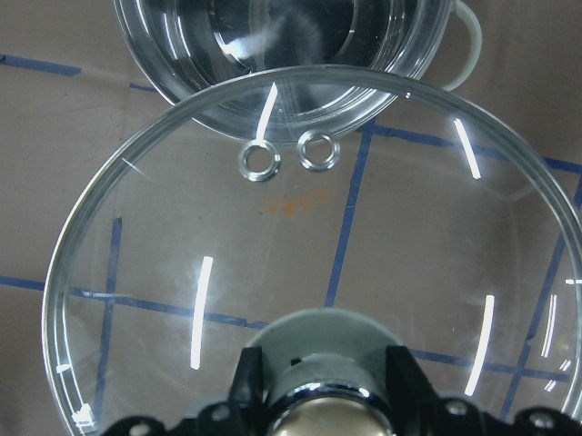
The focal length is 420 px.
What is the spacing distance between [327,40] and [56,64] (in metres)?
0.276

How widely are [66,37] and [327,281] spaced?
1.214 ft

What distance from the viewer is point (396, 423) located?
0.462ft

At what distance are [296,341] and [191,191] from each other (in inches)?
12.64

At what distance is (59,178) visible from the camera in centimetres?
44.9

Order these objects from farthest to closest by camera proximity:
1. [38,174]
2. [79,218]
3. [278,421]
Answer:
[38,174]
[79,218]
[278,421]

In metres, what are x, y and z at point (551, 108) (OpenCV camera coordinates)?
(0.262, -0.110, 0.430)

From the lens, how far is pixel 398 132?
17.16 inches

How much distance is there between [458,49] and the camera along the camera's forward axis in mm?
417

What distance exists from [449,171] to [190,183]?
0.897ft

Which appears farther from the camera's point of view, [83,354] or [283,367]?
[83,354]

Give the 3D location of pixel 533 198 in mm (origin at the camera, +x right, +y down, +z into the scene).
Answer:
(253, -18, 449)

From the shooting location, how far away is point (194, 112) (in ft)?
0.652

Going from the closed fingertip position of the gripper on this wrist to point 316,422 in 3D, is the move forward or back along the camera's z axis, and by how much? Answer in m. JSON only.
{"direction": "back", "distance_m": 0.034}

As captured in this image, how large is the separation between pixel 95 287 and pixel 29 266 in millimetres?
110

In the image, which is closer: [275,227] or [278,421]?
[278,421]

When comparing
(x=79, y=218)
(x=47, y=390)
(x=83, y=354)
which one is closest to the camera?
(x=79, y=218)

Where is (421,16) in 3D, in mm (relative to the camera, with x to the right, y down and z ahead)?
(90, -142, 301)

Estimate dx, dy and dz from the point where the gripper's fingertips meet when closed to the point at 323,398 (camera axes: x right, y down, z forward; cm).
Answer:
(-0.3, -0.5, -3.3)

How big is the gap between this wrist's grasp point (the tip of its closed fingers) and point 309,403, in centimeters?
3.4

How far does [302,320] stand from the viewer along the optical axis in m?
0.155

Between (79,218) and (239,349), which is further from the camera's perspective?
(239,349)

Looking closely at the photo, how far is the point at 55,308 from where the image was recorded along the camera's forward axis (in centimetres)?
19.0

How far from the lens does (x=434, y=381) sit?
1.609 ft

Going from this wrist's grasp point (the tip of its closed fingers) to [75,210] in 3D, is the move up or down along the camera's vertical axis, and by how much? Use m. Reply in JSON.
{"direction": "up", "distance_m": 0.062}

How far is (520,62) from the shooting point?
16.61 inches

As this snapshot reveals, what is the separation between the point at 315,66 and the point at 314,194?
0.845 feet
